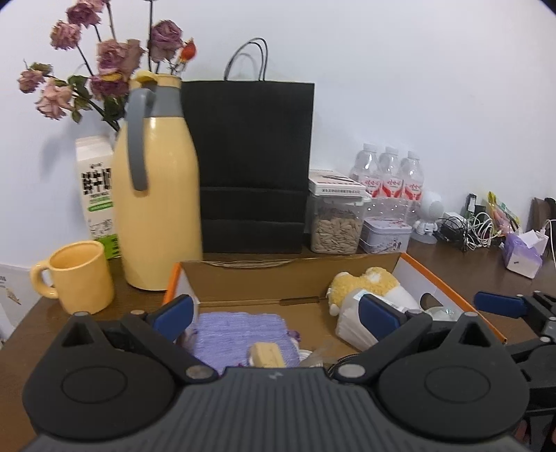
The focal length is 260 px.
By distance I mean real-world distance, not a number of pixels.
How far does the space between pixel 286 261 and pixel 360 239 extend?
274mm

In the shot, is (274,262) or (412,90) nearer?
(274,262)

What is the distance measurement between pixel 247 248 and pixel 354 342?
287mm

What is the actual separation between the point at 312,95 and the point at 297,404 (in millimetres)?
454

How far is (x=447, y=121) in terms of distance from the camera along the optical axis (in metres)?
0.559

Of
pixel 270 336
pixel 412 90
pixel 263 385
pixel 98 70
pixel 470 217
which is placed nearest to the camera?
pixel 263 385

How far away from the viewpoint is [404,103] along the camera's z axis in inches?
21.04

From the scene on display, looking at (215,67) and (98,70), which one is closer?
(98,70)

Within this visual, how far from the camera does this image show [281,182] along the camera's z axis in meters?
0.465

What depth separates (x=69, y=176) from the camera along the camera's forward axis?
50.2 centimetres

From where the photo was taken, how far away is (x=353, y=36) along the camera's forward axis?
46.1 cm

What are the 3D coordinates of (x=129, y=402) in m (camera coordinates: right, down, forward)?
(-0.033, 0.038, 0.042)

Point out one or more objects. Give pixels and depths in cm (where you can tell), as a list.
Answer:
- yellow mug (82, 276): 26.2 cm
- tissue pack (523, 252)
- seed jar (335, 226): 49.0 cm
- black paper bag (250, 167): 45.5 cm
- yellow block (266, 353): 18.1 cm
- yellow jug (156, 209): 31.6 cm

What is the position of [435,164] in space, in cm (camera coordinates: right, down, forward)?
(43.8, -18.8, 60.3)

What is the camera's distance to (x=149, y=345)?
0.226 feet

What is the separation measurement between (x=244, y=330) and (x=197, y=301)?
0.121m

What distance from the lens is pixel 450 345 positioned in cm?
6.3

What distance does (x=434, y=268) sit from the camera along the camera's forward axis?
47.5cm
